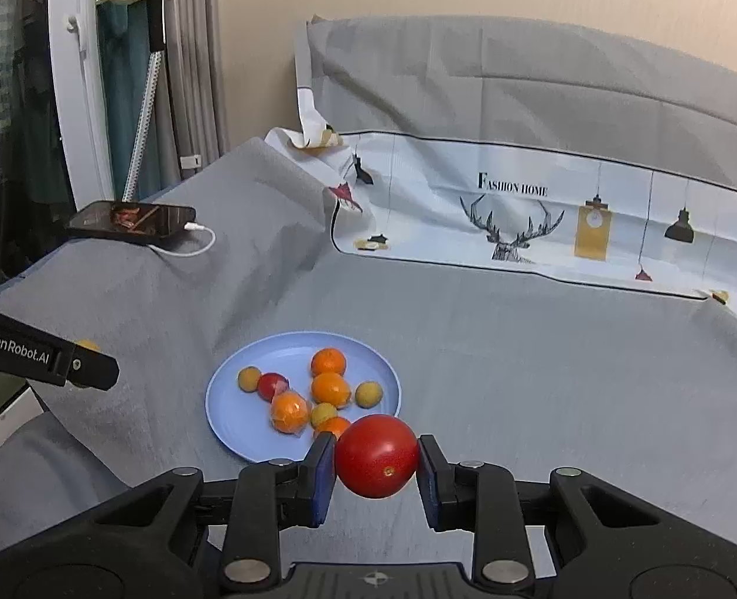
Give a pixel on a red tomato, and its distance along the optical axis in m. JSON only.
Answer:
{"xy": [377, 455], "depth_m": 0.124}

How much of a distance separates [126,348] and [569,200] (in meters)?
0.708

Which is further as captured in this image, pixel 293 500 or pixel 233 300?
pixel 233 300

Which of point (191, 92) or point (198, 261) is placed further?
point (191, 92)

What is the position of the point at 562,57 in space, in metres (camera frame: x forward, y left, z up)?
(0.630, -0.331, 0.431)

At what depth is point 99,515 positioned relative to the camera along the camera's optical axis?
0.213 ft

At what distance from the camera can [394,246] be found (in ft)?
2.551

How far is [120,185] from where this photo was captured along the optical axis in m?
0.986

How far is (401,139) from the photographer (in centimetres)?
77.3

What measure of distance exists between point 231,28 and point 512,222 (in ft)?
2.973

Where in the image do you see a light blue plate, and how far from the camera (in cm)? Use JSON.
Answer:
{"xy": [241, 417], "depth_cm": 42.3}

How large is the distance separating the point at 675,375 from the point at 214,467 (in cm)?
56.5

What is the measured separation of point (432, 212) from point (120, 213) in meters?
0.537

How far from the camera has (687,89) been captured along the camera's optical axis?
0.552m

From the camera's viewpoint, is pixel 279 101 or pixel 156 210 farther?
pixel 279 101

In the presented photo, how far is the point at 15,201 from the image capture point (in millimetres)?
1449

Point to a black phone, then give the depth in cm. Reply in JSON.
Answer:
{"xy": [133, 221], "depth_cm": 45.0}

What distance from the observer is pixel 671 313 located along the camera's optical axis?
575 millimetres

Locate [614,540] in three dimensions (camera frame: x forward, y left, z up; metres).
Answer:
(0.056, -0.041, -0.039)

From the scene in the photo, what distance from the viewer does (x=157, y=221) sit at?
45.3cm
